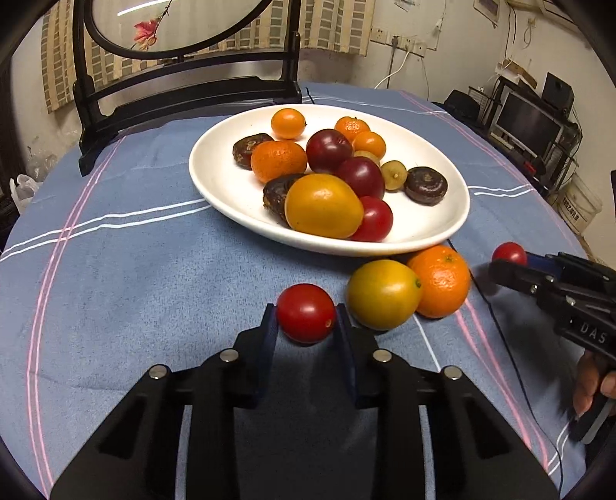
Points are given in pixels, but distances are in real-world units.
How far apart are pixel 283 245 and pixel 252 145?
4.10 inches

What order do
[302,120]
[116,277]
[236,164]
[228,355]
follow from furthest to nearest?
[302,120] → [236,164] → [116,277] → [228,355]

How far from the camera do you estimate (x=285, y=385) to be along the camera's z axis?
0.10m

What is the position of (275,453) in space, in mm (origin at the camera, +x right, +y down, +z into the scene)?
(-14, 94, 81)

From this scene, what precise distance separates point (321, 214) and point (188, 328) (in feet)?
0.31

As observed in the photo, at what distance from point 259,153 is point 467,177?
28.8 cm

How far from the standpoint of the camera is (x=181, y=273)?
5.46 inches

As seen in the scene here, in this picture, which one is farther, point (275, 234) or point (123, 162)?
point (123, 162)

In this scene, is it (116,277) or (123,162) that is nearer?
(116,277)

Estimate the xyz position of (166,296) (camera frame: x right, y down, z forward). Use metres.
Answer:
(-0.085, 0.027, 0.127)

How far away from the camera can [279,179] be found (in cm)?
15.4

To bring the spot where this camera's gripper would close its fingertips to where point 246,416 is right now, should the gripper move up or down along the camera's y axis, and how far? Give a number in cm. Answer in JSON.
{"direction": "down", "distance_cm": 4.4}

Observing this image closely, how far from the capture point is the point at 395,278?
10.9 cm

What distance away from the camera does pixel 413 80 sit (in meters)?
0.92

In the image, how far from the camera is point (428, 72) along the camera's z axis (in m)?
0.88

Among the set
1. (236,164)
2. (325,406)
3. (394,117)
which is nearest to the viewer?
(325,406)

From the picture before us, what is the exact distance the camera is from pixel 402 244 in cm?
11.9

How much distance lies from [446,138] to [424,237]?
1.145 feet

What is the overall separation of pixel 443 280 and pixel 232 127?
0.25 metres

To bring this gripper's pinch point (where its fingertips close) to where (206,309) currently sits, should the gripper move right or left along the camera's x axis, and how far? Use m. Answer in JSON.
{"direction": "left", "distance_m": 0.056}

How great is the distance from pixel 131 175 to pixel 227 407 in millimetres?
265

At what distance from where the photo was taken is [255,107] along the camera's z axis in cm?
34.6

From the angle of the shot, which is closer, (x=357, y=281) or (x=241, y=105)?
(x=357, y=281)

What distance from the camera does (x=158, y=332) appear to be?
112 mm

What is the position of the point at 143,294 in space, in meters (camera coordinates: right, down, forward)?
(-0.103, 0.027, 0.125)

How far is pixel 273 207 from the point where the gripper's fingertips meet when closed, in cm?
6.9

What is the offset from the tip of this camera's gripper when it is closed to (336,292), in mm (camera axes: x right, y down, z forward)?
(19, -11, 10)
